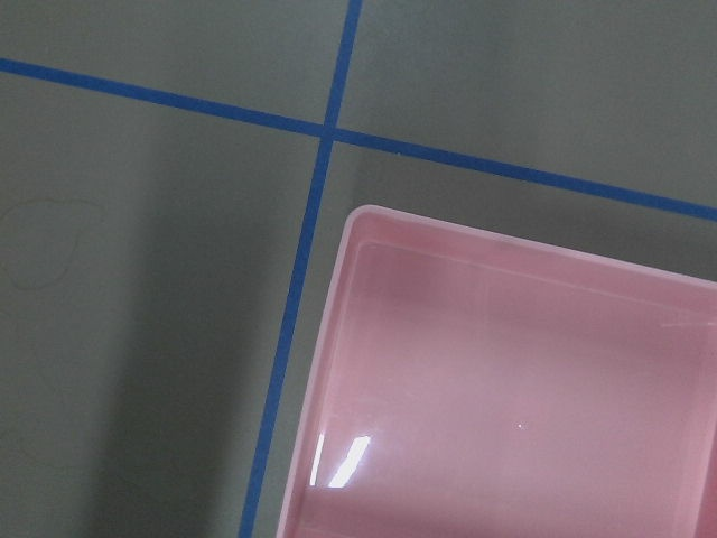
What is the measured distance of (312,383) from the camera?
29.5cm

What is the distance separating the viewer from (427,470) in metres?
0.394

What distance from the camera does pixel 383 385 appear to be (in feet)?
1.296

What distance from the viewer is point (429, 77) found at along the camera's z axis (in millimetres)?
406

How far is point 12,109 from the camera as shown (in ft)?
1.293

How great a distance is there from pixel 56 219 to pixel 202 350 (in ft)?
0.488

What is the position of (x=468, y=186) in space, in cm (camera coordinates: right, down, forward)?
(8.5, -6.3, 40.5)

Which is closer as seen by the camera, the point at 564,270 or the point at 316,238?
the point at 564,270

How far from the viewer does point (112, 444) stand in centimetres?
39.0

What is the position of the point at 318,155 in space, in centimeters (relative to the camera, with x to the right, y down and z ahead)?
(-3.2, -8.7, 40.1)

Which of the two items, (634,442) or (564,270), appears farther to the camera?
(634,442)

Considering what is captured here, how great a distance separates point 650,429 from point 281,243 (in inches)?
12.56

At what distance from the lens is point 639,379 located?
1.315 feet

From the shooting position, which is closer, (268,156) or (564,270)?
(564,270)

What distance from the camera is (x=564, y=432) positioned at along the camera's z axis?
0.399 m

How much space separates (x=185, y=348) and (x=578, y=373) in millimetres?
303

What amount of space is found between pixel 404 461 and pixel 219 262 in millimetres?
207

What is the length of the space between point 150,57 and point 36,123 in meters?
0.100

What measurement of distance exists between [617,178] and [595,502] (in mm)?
252

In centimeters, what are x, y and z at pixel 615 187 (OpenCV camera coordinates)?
(20.1, -6.3, 40.8)

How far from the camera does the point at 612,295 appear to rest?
40.2 cm
